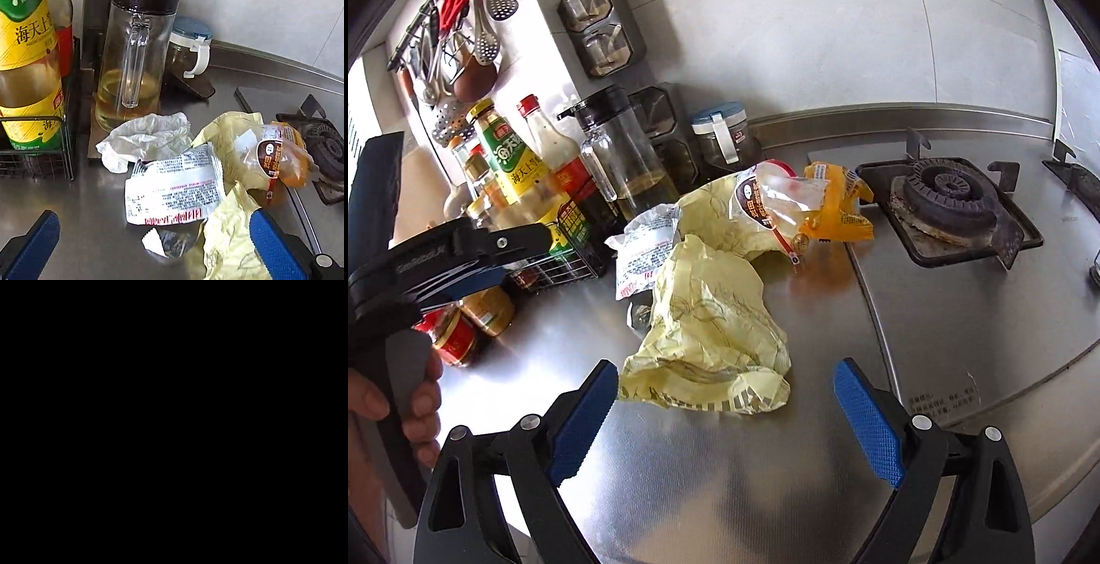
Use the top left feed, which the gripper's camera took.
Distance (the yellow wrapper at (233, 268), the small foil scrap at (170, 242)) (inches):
2.8
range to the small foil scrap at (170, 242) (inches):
8.8
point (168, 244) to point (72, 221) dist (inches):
3.9
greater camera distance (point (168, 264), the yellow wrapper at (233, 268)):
point (168, 264)
